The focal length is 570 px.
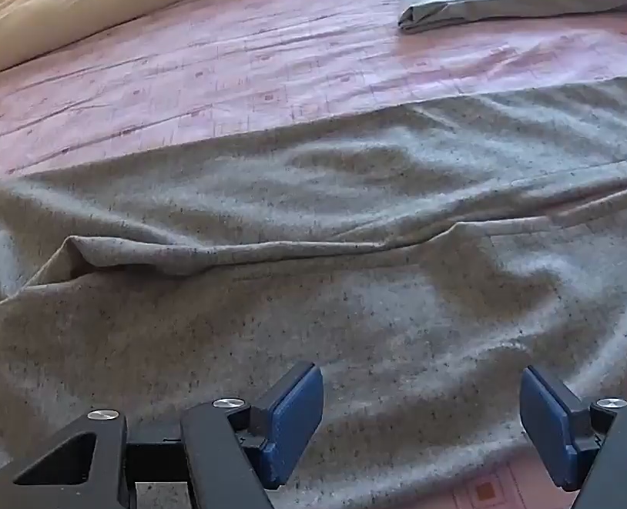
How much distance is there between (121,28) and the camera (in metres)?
0.847

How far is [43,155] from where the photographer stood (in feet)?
2.061

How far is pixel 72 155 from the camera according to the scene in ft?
1.997

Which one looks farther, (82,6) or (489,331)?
(82,6)

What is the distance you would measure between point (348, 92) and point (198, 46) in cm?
27.2

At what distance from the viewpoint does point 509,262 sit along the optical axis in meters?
0.367

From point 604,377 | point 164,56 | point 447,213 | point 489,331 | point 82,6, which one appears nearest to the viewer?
point 604,377

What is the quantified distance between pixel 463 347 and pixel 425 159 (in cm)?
17.7

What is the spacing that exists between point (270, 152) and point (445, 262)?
21.2 centimetres

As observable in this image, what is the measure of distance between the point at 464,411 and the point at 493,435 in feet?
0.075

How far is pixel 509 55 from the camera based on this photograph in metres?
0.557

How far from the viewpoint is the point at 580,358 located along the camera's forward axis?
316 mm

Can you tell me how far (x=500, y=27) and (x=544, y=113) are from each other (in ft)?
0.605

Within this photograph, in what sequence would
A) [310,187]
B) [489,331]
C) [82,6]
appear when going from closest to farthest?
[489,331] → [310,187] → [82,6]

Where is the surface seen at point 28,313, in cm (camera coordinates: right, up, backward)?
(-23.0, -4.6, -41.5)

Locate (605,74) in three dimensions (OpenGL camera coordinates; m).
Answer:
(0.291, 0.186, -0.505)

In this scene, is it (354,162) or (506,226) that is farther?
(354,162)

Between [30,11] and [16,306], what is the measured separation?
2.240 feet

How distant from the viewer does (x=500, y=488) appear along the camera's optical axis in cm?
29.0

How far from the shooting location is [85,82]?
2.432 ft

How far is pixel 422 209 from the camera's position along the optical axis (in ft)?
1.373

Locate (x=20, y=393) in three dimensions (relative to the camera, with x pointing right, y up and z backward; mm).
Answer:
(-227, -103, -387)

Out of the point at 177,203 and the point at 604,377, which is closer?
the point at 604,377
